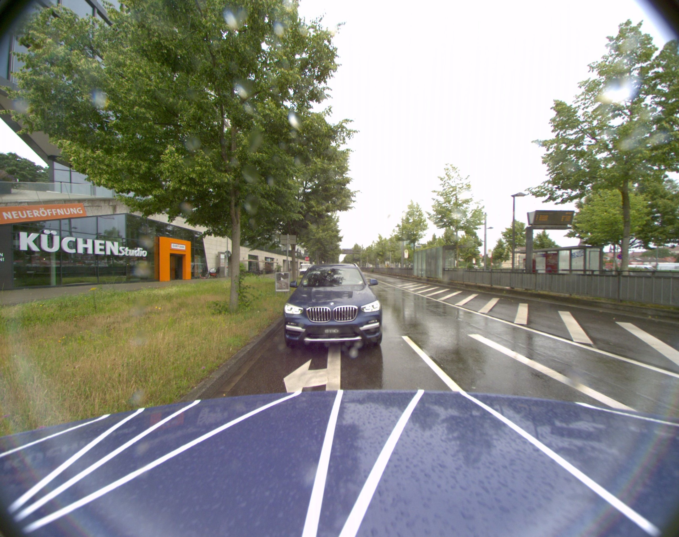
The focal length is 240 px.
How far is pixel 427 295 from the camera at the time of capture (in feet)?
43.5

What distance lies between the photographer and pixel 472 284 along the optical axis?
48.2ft

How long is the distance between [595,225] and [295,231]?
22.7 meters

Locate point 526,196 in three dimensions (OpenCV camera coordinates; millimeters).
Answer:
(8591, -3456, 11051)

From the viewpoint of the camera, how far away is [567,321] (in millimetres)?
6825

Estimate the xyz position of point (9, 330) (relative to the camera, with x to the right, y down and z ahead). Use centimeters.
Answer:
(-715, 128, 514)

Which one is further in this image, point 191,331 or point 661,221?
point 661,221

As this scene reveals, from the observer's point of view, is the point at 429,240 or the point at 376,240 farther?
the point at 429,240

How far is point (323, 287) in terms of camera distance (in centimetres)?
732

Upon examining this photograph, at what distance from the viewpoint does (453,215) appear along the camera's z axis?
58.4 feet

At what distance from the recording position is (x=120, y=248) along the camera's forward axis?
17538mm

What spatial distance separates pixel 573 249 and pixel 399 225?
49.7ft

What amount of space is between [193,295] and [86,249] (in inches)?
433

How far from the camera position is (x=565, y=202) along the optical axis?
8710 millimetres

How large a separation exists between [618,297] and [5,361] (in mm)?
13538

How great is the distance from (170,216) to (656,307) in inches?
549

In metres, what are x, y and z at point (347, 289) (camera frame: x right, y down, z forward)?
(0.15, 0.41, 5.53)

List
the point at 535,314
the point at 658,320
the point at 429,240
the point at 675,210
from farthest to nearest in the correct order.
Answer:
the point at 429,240
the point at 675,210
the point at 535,314
the point at 658,320

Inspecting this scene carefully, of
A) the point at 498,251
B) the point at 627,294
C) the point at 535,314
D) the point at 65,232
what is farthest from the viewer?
the point at 498,251

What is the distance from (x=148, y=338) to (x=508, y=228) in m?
32.5

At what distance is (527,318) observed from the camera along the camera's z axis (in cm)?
724

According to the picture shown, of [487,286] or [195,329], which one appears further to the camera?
[487,286]

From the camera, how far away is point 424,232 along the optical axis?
87.3 feet
